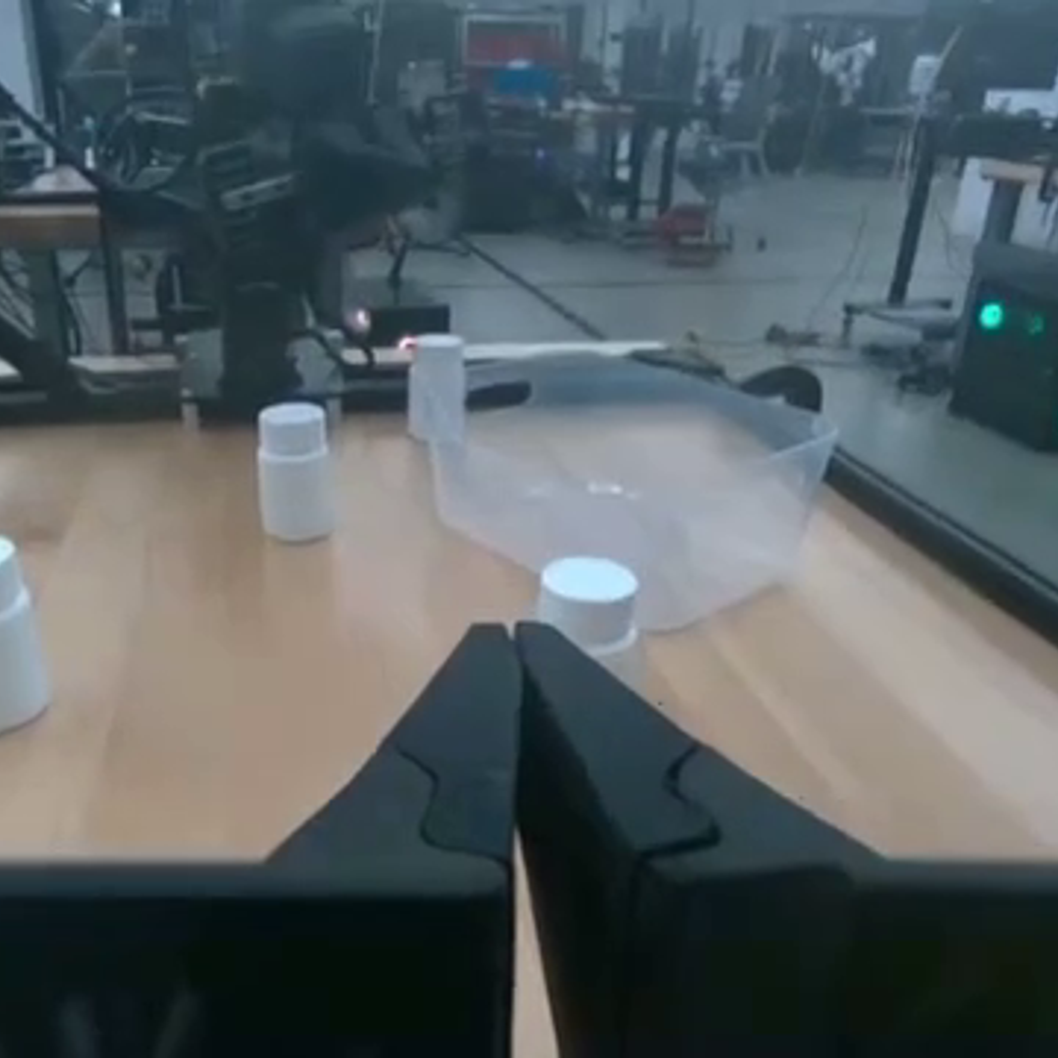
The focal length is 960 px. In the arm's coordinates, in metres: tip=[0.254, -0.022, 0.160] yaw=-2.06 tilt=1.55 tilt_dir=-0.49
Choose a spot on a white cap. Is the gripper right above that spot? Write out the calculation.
White cap: at (589, 586)
Spot straight below the gripper: below the picture
Offset right in the picture ≈ 0.049 m
Offset up in the picture ≈ 0.220 m
Picture right, in the arm's axes = (cos(yaw), sin(yaw)) = (cos(-2.06), sin(-2.06)) = (-0.470, -0.883)
Picture up, in the arm's axes = (-sin(yaw), cos(yaw)) = (0.883, -0.470)
Move = offset right × picture right + offset up × picture up = 0.049 × (-0.470, -0.883) + 0.220 × (0.883, -0.470) = (0.171, -0.147) m
Target = tip + move = (0.254, -0.022) + (0.171, -0.147) = (0.425, -0.169) m
Length of the move = √(0.171² + (-0.147)²) = 0.225 m
Lined up (within 0.02 m)? 0.225 ≥ 0.02, so no
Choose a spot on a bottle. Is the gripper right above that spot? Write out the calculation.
Bottle: at (295, 456)
Spot straight below the gripper: below the picture
Offset right in the picture ≈ -0.079 m
Offset up in the picture ≈ 0.393 m
Picture right, in the arm's axes = (cos(yaw), sin(yaw)) = (cos(-2.06), sin(-2.06)) = (-0.470, -0.883)
Picture up, in the arm's axes = (-sin(yaw), cos(yaw)) = (0.883, -0.470)
Move = offset right × picture right + offset up × picture up = -0.079 × (-0.470, -0.883) + 0.393 × (0.883, -0.470) = (0.384, -0.115) m
Target = tip + move = (0.254, -0.022) + (0.384, -0.115) = (0.638, -0.137) m
Length of the move = √(0.384² + (-0.115)²) = 0.401 m
Lined up (within 0.02 m)? 0.401 ≥ 0.02, so no
